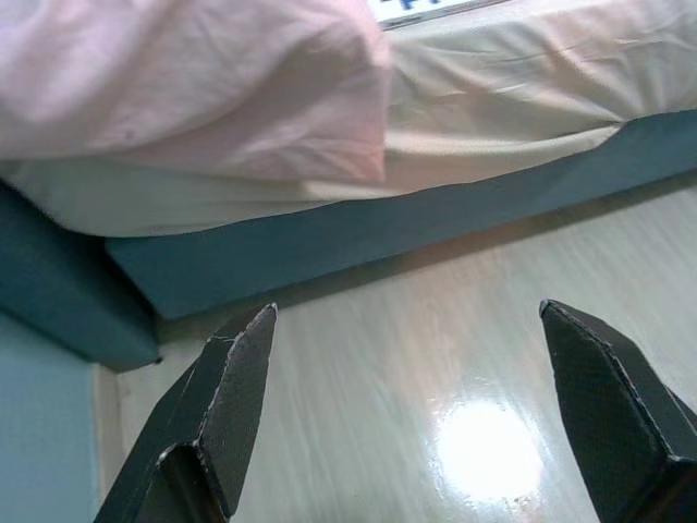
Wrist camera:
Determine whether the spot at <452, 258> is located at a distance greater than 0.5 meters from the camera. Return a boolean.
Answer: true
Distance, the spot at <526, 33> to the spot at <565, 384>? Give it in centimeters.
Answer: 46 centimeters
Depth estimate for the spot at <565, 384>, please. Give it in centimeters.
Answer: 10 centimeters
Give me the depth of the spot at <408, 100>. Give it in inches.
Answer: 18 inches
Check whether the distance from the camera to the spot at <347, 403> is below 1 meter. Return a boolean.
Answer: true
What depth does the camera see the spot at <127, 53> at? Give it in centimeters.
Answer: 27 centimeters
